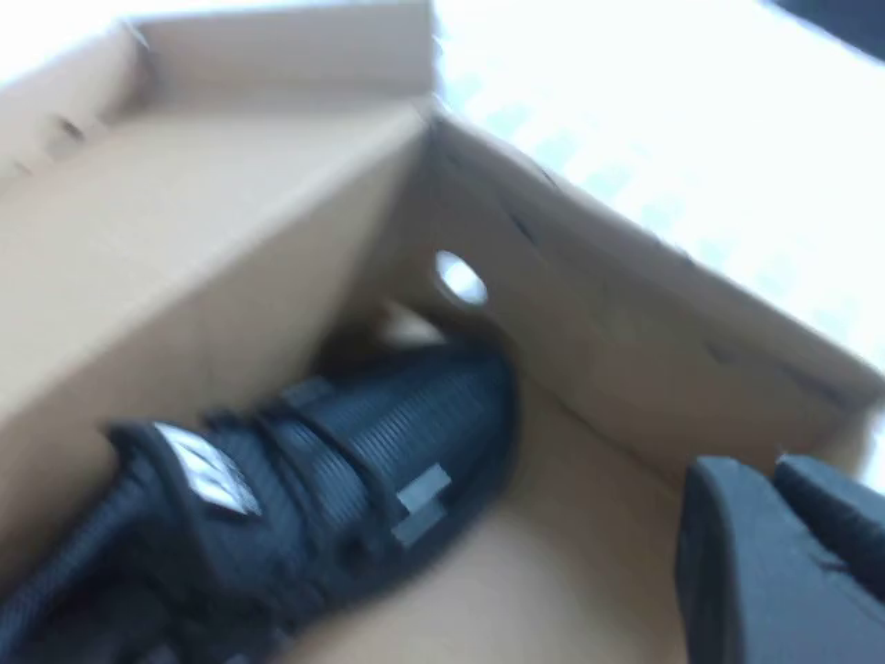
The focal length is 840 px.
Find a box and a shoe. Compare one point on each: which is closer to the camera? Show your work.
Box: at (228, 183), depth ~ 31.6 cm
Shoe: at (250, 526), depth ~ 26.7 cm
Depths: 26.7 < 31.6
Answer: shoe
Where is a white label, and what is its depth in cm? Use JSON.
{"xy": [213, 476], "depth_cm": 26.1}
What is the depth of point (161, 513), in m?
0.245
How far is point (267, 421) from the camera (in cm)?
31.3
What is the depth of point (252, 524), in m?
0.268
